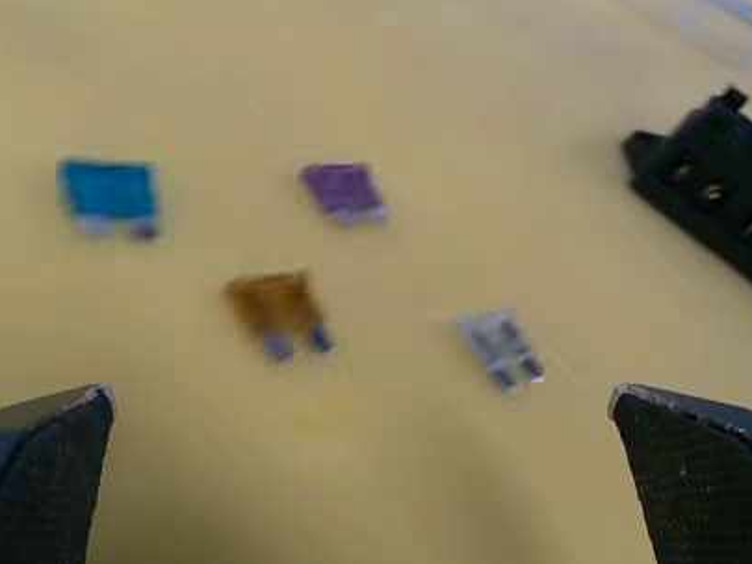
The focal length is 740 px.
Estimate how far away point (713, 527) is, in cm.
7.8
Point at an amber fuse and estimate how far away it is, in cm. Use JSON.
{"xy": [277, 303], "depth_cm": 15.5}
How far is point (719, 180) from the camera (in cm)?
23.8
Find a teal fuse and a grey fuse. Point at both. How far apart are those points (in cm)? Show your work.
Teal fuse: pixel (110, 192), depth ≈ 15.7 cm
Grey fuse: pixel (500, 346), depth ≈ 17.2 cm
Offset in the image plane ≈ 9.4 cm
Depth offset = 17.2 - 15.7 = 1.5 cm
Total distance = √(offset in the image plane² + depth offset²) = √(9.4² + 1.5²) = 9.5 cm
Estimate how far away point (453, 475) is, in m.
0.145
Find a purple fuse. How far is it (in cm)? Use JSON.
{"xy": [344, 192], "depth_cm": 19.0}
